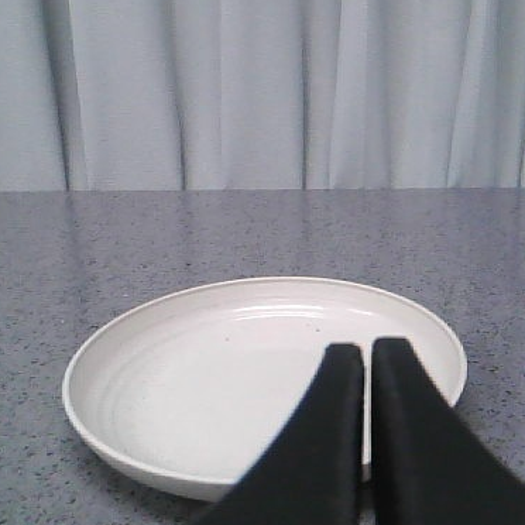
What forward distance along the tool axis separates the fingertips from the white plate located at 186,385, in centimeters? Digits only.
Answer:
20.4
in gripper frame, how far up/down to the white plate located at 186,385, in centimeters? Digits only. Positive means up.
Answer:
-14.4
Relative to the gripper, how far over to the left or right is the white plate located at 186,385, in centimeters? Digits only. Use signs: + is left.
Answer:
8.7
